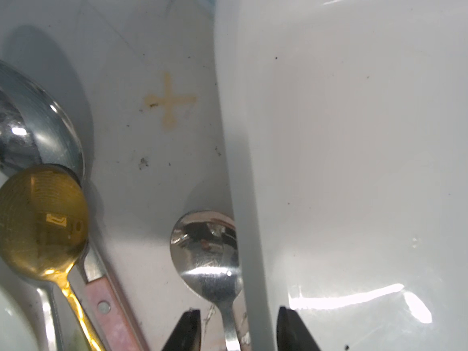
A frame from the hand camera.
- From the viewpoint of someone facing the lens, which side is the gold spoon at (39, 213) on when compared to the silver spoon at (203, 240), right or left? Format: JSON
- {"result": "right"}
- If the arms must not cross, with one working from the image's left and the other from its right, which object goes to the left arm, the gold spoon at (39, 213) or the silver spoon at (203, 240)? Format: JSON
- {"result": "the gold spoon"}
